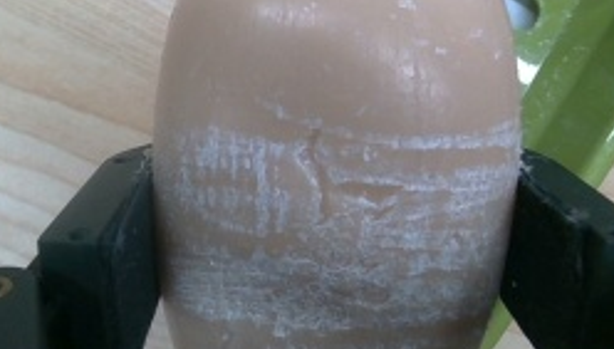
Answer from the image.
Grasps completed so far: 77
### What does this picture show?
It shows a close-up of a scuffed, tan, rounded object between two dark gripper fingers, above a light wood-grain surface.

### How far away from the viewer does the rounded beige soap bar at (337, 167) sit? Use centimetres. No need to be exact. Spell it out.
Seven centimetres

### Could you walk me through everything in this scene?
A smooth, tan, rounded object fills the middle of the view, with whitish scuffs and a few cracks across its surface. Dark gripper fingers press against it from the left and right. Behind it are a pale wood-grain surface and something green on the right.

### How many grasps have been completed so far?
So far, 77 grasps have been completed.

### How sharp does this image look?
A little soft and grainy

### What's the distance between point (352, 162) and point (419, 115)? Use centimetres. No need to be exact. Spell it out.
One centimetre

